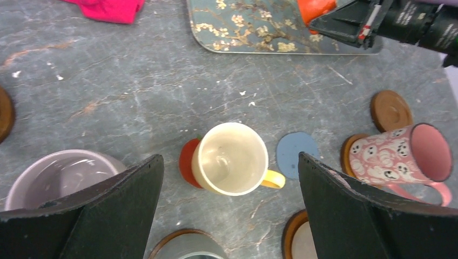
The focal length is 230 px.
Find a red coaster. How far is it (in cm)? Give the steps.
Position in the image: (186, 164)
Edge pixels: (188, 141), (190, 184)
Size in the image = √((190 - 188)² + (184 - 141)²) = 43 px
Actual size ≈ 6.2 cm
Distance from the camera = focal length · actual size / size in the image = 230 · 6.2 / 43 = 33.2 cm
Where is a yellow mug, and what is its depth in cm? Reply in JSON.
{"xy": [229, 163], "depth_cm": 35.2}
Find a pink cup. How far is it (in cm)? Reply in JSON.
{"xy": [403, 156], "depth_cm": 32.9}
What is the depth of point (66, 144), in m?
0.299
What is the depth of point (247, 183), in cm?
27.6
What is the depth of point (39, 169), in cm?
21.0
